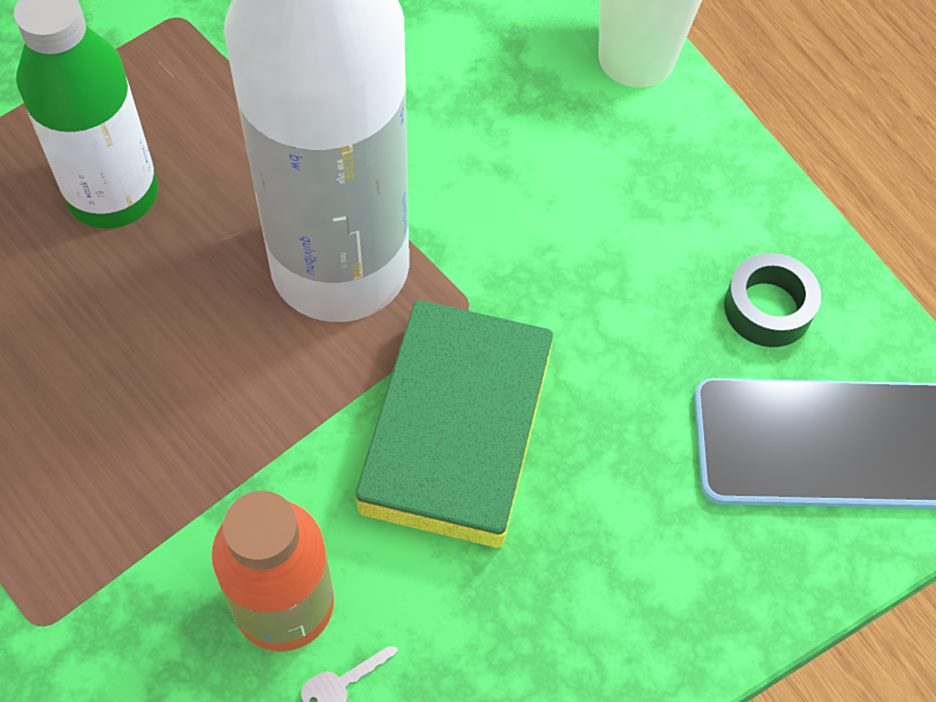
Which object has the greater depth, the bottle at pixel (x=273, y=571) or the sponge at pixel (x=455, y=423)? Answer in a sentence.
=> I think the sponge.
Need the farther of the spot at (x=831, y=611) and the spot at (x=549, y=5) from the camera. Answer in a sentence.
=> The spot at (x=549, y=5) is further.
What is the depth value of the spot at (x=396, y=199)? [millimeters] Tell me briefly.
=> Roughly 633mm.
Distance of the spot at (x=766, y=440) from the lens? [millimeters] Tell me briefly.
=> About 664mm.
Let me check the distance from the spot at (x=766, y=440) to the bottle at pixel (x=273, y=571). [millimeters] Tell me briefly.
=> Around 266mm, point to point.
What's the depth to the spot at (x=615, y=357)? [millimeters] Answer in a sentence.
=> I'd estimate 694mm.
